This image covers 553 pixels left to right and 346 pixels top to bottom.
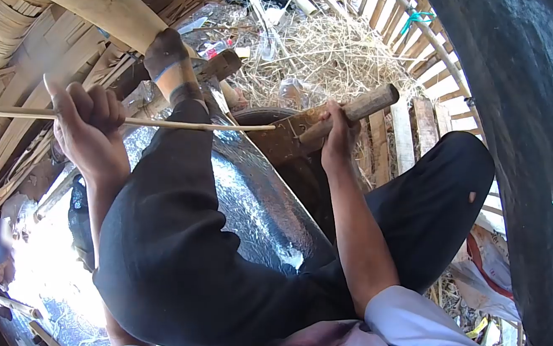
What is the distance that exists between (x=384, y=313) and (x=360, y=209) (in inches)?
6.71

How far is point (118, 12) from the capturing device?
285 mm

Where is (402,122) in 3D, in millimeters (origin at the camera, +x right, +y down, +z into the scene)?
(442, -175, 809)

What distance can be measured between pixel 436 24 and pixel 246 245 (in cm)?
100.3

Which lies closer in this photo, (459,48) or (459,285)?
(459,48)

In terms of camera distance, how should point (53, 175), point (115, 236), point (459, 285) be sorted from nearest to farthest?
point (115, 236) → point (53, 175) → point (459, 285)

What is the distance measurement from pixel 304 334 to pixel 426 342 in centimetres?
16.8

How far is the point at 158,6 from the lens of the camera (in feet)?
1.362

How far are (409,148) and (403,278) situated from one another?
1.893 ft

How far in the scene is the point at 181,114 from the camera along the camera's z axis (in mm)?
407

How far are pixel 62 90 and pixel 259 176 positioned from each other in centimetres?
43.5

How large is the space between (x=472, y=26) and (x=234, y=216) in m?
0.687

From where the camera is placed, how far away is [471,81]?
513 mm

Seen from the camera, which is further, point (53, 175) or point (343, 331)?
point (53, 175)

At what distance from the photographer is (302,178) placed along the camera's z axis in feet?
2.647

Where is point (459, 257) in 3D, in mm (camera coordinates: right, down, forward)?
(705, 313, 760)

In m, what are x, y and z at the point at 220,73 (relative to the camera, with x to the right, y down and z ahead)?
(-0.130, -0.239, 0.572)

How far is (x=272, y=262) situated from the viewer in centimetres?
55.5

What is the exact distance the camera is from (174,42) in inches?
16.74

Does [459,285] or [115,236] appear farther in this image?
[459,285]

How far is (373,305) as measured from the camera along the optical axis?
310mm

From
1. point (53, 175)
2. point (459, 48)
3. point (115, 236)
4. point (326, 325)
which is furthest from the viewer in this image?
point (53, 175)

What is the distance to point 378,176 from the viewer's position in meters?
0.828
